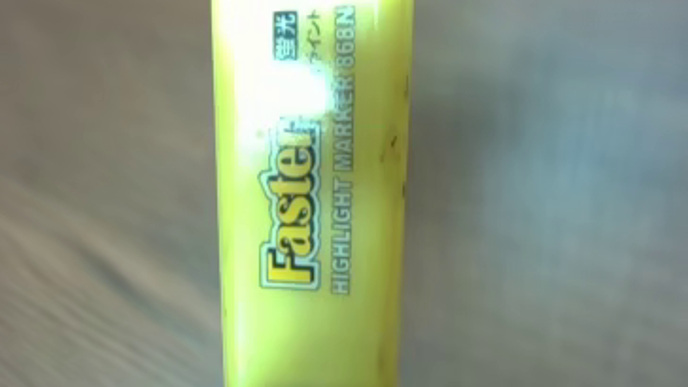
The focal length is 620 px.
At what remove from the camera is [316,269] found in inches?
2.99

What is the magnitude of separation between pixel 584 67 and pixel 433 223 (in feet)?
0.190

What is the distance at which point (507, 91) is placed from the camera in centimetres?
17.3

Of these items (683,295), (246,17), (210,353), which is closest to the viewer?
(246,17)

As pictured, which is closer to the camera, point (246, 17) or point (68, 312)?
point (246, 17)

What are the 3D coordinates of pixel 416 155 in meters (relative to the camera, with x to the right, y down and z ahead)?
(0.020, -0.010, 0.177)

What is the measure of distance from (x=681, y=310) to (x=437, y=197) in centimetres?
7.2

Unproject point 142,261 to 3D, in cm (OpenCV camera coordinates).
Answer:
(-6.3, 2.1, 18.9)

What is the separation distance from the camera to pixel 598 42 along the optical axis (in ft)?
0.557

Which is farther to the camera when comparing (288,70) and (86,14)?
(86,14)

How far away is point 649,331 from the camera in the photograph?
0.549 ft

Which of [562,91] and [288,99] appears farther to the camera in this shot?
[562,91]

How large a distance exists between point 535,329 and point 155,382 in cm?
11.7

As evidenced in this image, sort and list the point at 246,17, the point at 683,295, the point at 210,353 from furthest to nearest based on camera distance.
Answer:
the point at 210,353, the point at 683,295, the point at 246,17

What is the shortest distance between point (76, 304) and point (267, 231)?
0.472 feet

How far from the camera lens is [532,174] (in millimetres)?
172

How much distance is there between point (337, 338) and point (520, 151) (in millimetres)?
112

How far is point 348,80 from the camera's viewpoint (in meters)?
0.074

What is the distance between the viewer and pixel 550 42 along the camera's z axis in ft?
0.563

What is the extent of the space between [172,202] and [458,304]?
9.1 cm

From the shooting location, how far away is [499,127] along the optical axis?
6.83 inches

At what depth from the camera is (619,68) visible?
0.554 ft

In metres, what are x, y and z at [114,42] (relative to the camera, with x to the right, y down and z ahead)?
(-0.071, -0.046, 0.191)
